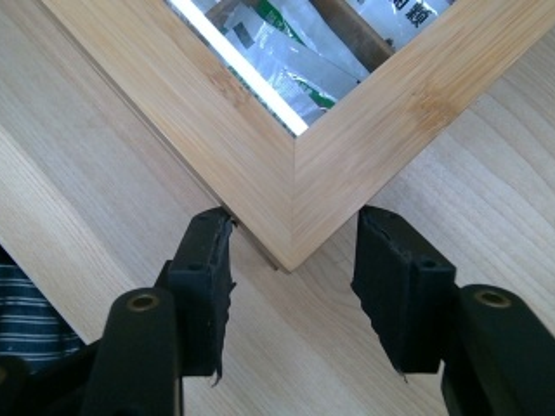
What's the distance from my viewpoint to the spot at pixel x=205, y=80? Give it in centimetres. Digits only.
9.3
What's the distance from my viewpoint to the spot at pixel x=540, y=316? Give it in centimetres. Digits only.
19.9
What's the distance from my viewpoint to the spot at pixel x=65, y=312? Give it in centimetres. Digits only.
18.8
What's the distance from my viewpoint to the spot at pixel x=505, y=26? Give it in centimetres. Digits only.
12.1
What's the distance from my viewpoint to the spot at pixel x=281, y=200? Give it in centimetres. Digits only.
9.1
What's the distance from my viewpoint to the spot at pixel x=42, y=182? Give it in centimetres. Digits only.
19.4
